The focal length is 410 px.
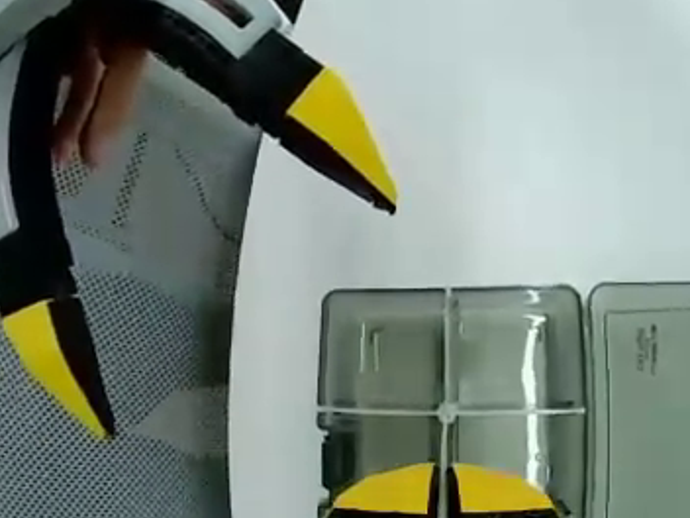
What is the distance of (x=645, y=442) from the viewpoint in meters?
0.148

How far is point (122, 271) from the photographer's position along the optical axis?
0.785ft

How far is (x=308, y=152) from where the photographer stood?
0.410 feet

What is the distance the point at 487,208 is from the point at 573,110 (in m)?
0.097

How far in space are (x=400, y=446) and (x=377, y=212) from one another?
134 millimetres

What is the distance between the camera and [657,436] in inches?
5.77

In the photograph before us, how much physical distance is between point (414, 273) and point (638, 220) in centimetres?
13.7

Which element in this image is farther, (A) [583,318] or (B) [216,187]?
(B) [216,187]

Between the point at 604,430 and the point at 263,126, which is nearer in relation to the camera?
the point at 263,126

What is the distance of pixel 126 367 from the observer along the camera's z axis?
0.774 ft

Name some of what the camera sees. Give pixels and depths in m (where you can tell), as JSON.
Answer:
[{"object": "thin clear divider", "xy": [445, 363]}, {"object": "white table", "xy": [612, 79], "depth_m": 0.231}, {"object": "clear plastic compartment box", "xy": [377, 373]}, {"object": "grey mesh chair", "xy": [102, 511]}]

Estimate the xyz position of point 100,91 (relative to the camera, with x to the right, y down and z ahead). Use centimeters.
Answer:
(-9.4, -6.2, 12.5)

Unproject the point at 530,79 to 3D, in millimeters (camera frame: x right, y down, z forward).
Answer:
(123, -128, 249)

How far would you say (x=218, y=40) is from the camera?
0.349ft

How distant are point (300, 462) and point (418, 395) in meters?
0.078

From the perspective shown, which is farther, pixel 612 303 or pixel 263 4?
pixel 612 303

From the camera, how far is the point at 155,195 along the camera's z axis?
0.253 metres

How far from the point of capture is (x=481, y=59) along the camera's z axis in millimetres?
265
